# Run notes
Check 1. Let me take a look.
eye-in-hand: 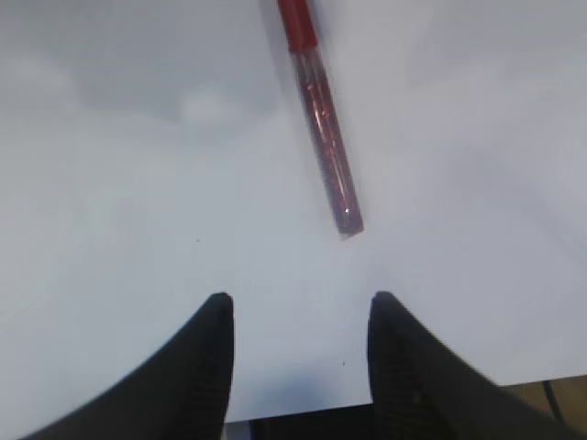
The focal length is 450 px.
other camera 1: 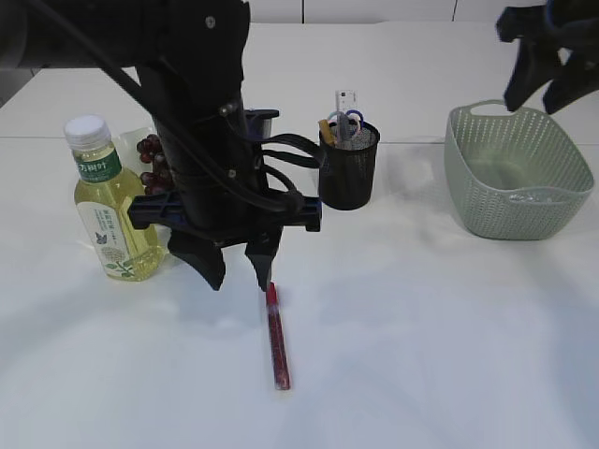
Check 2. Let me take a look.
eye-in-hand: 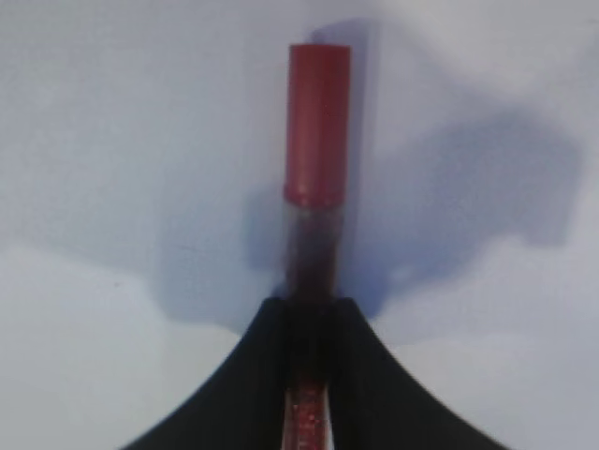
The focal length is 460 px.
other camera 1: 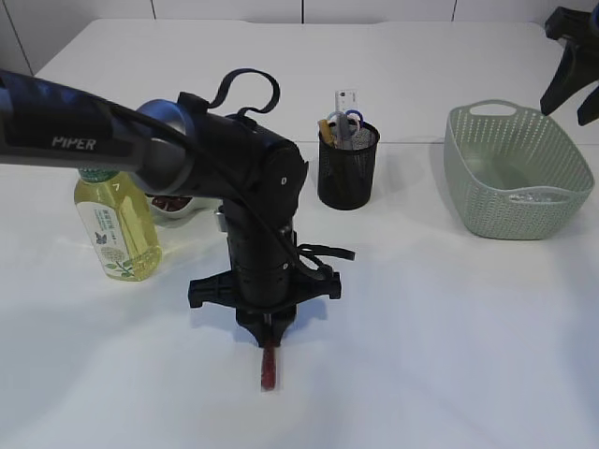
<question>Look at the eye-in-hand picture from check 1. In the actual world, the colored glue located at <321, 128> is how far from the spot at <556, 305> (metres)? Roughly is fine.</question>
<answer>The distance is about 0.19 metres.</answer>
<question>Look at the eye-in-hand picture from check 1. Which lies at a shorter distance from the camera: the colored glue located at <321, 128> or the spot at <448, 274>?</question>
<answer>The colored glue located at <321, 128> is closest.</answer>
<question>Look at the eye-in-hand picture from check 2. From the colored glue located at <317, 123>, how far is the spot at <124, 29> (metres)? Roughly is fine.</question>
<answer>approx 0.04 metres</answer>
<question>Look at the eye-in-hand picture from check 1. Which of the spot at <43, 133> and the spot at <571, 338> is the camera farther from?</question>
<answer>That's the spot at <571, 338>.</answer>
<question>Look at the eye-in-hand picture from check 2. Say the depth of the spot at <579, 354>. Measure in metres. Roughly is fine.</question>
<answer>Close to 0.13 metres.</answer>
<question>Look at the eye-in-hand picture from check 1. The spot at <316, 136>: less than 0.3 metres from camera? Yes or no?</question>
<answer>Yes.</answer>
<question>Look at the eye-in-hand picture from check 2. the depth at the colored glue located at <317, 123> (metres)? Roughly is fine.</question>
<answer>0.10 metres.</answer>
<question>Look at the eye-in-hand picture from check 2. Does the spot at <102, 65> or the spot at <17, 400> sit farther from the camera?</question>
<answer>It would be the spot at <17, 400>.</answer>
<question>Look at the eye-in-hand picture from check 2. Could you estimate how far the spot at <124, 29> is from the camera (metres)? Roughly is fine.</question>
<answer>Looks like 0.10 metres.</answer>
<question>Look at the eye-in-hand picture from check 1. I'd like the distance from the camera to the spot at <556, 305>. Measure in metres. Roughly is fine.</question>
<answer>0.28 metres, roughly.</answer>
